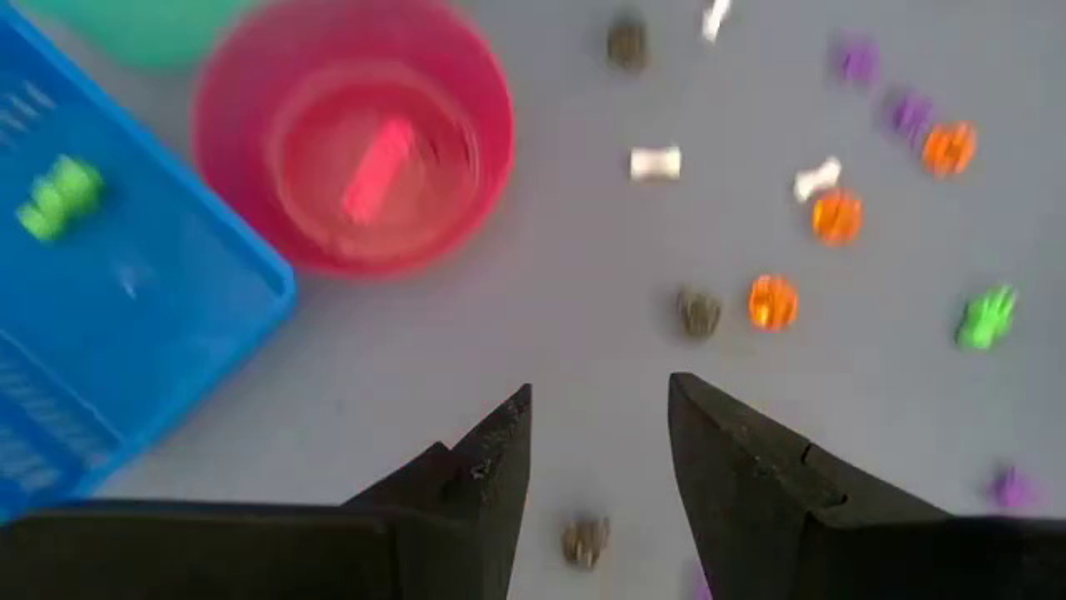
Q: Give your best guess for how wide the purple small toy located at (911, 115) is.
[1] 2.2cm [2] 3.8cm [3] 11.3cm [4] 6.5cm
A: [1]
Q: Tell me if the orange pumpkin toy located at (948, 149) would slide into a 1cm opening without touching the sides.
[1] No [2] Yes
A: [1]
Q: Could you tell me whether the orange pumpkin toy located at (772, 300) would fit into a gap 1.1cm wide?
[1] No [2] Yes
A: [1]
